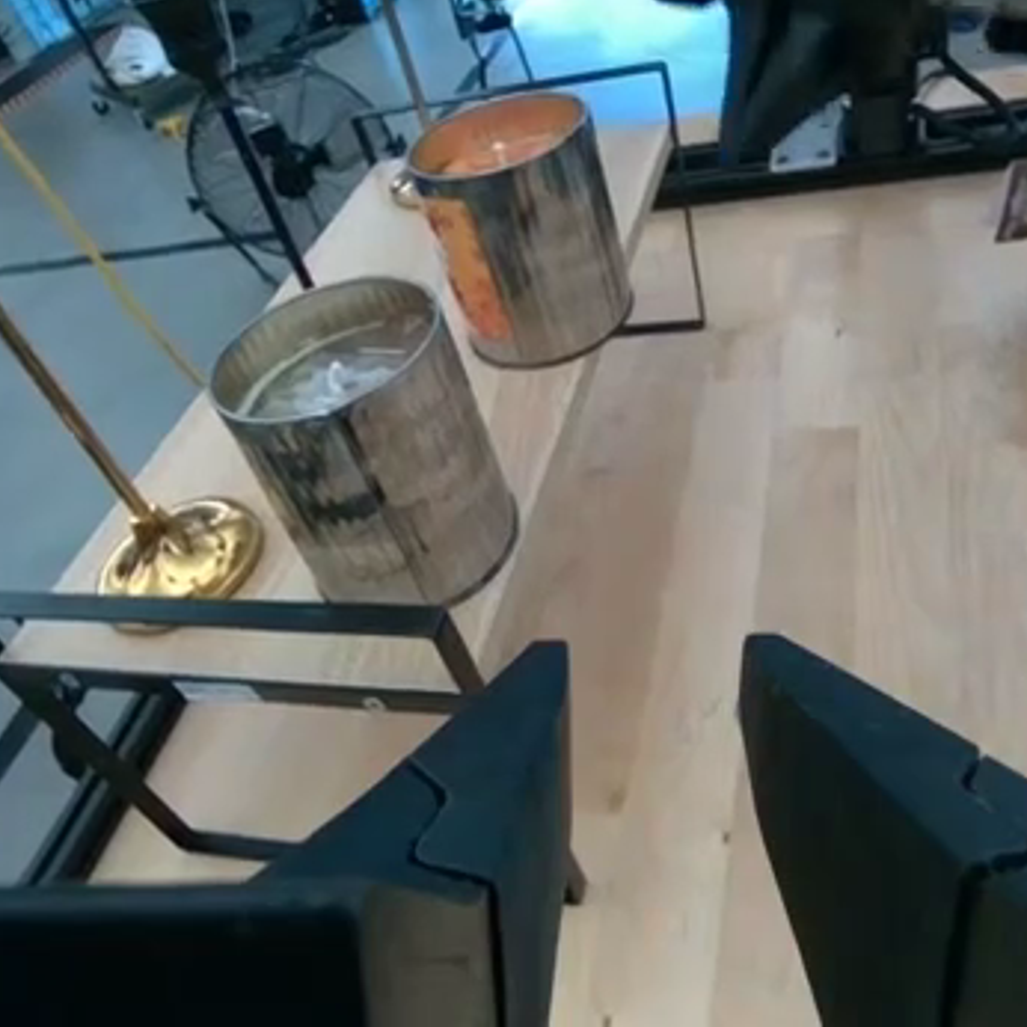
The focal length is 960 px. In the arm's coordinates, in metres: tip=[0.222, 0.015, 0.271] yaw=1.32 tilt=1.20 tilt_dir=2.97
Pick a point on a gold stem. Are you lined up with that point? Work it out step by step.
Gold stem: pixel (149, 520)
Going straight down, the gripper lands: below the image
Gap right in the image ≈ -0.197 m
Gap up in the image ≈ 0.199 m
Image right, in the arm's axes = (cos(yaw), sin(yaw)) = (cos(1.32), sin(1.32)) = (0.248, 0.969)
Image up, in the arm's axes = (-sin(yaw), cos(yaw)) = (-0.969, 0.248)
Move = gap right × image right + gap up × image up = -0.197 × (0.248, 0.969) + 0.199 × (-0.969, 0.248) = (-0.242, -0.142) m
Target = tip + move = (0.222, 0.015) + (-0.242, -0.142) = (-0.020, -0.127) m
Length of the move = √((-0.242)² + (-0.142)²) = 0.281 m
Lined up (within 0.02 m)? 0.281 ≥ 0.02, so no
